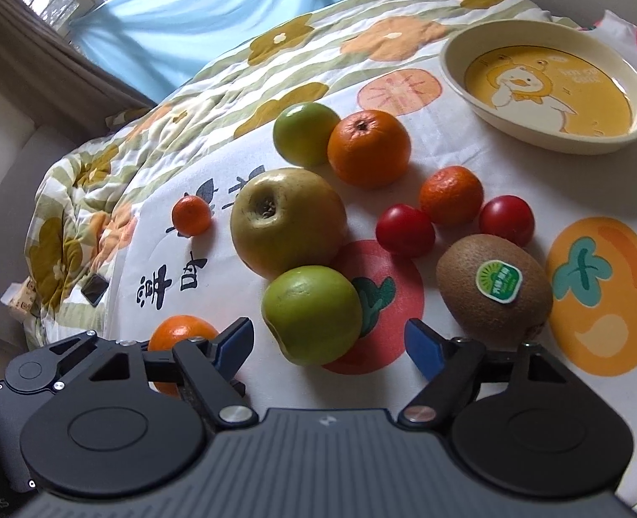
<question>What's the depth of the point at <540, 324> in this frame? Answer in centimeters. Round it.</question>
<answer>Roughly 12 cm.</answer>
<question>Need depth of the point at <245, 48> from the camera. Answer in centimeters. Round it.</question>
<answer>Roughly 98 cm.</answer>
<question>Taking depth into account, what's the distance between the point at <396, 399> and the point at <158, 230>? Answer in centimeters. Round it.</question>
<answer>Roughly 30 cm.</answer>
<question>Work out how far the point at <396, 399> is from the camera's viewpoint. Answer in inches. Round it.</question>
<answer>Roughly 6 in.</answer>
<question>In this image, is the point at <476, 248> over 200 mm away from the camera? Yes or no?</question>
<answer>No.</answer>
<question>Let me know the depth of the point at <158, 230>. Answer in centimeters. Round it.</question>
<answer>Roughly 32 cm.</answer>
